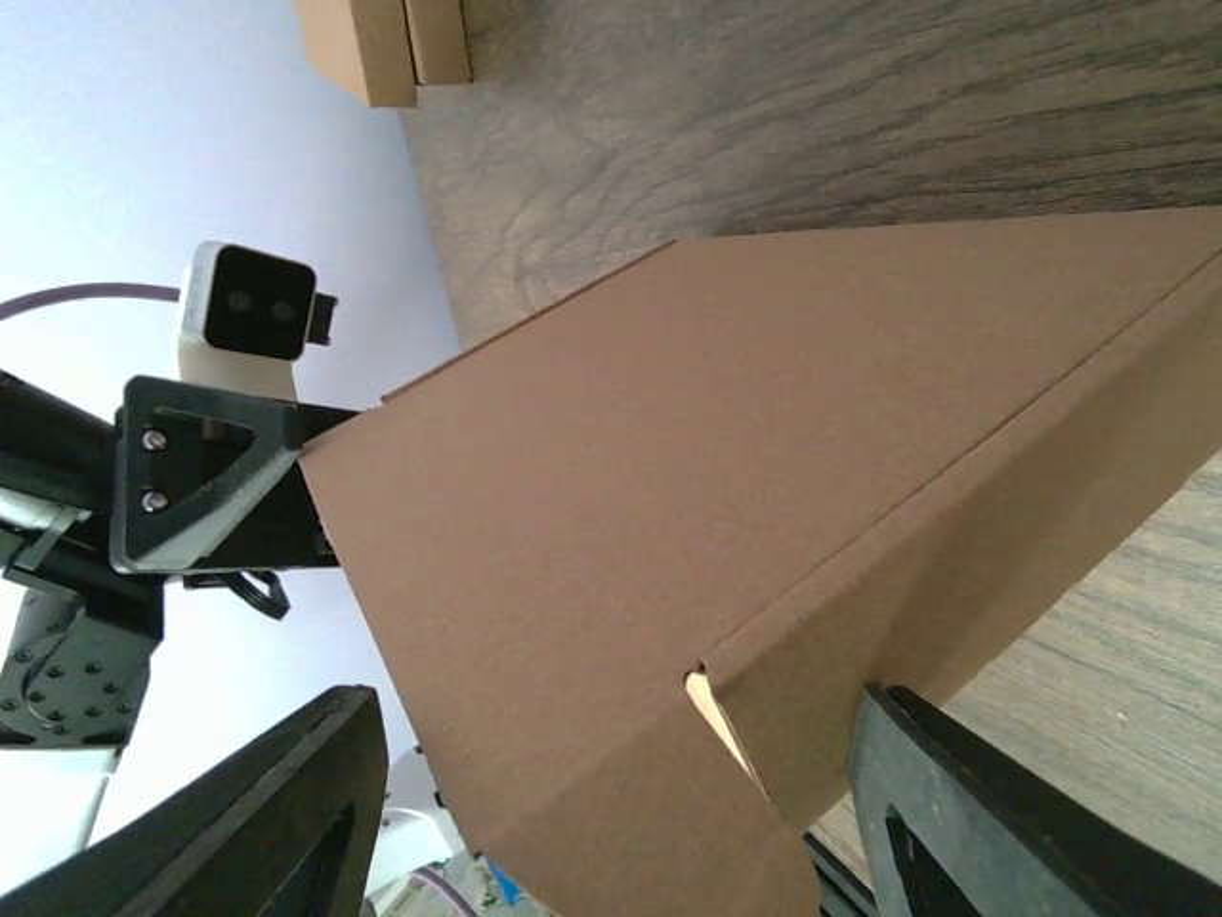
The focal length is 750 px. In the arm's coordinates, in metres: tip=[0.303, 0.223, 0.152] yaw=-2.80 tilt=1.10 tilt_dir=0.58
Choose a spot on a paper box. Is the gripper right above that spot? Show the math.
Paper box: pixel (778, 472)
Where the gripper would land: right of the picture
Error right in the picture ≈ -0.016 m
Error up in the picture ≈ 0.018 m
Picture right, in the arm's axes = (cos(yaw), sin(yaw)) = (cos(-2.80), sin(-2.80)) = (-0.942, -0.335)
Picture up, in the arm's axes = (-sin(yaw), cos(yaw)) = (0.335, -0.942)
Move = error right * picture right + error up * picture up = -0.016 * (-0.942, -0.335) + 0.018 * (0.335, -0.942) = (0.021, -0.012) m
Goal = tip + move = (0.303, 0.223) + (0.021, -0.012) = (0.324, 0.211) m
Length of the move = sqrt(0.021^2 + (-0.012)^2) = 0.024 m
Lined up (within 0.02 m)? 0.024 >= 0.02, so no
